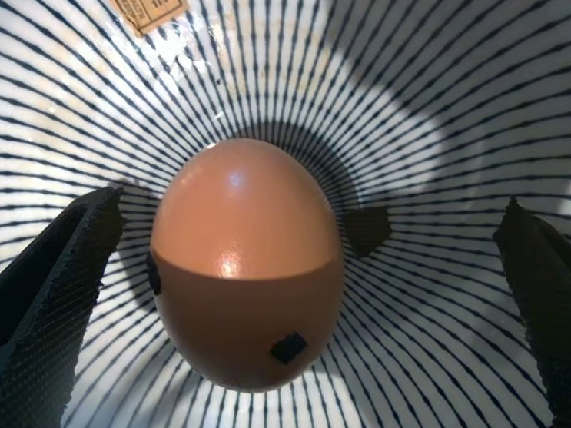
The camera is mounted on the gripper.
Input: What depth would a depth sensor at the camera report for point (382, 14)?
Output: Somewhere near 11.6 cm.
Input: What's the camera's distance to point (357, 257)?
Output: Close to 14.2 cm.
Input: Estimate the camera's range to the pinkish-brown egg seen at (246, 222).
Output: The camera is 9.7 cm from the pinkish-brown egg seen at (246, 222).
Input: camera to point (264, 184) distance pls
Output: Looks like 9.9 cm.
